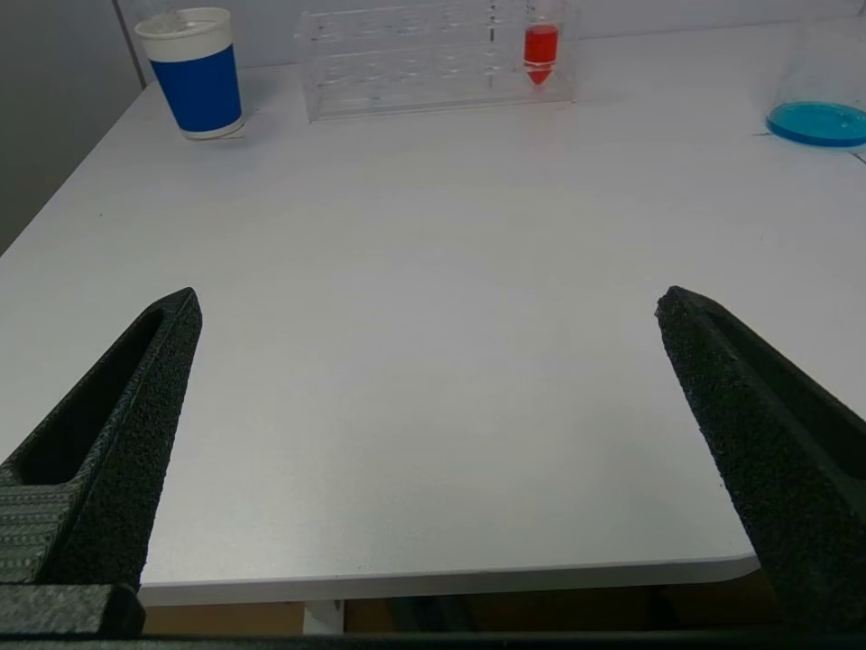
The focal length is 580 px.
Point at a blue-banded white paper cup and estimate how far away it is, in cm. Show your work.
Pixel: (188, 51)
Endpoints: (157, 78), (235, 69)
Apparent size = √((235 - 157)² + (78 - 69)²) = 79 px
Actual size ≈ 6.6 cm
Depth = focal length × actual size / apparent size = 580 × 6.6 / 79 = 48.5 cm
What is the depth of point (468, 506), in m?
0.232
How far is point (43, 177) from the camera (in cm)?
84.2
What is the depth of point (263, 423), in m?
0.273
